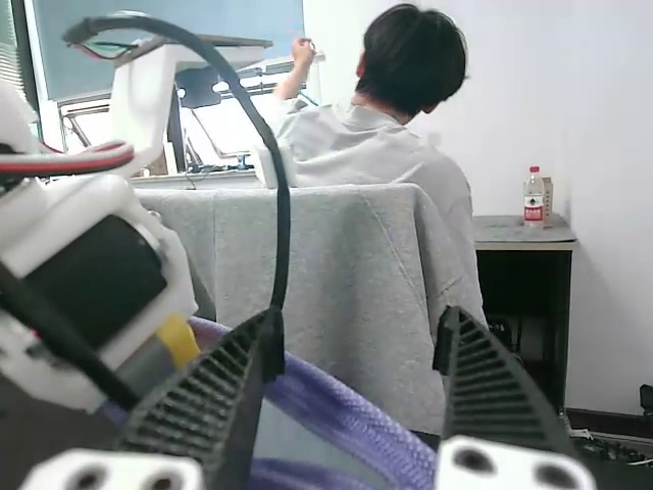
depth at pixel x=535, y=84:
1.53 metres
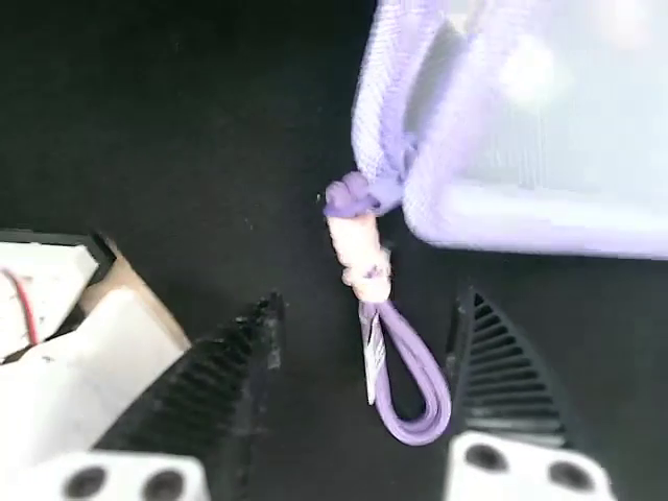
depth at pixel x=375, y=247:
0.17 metres
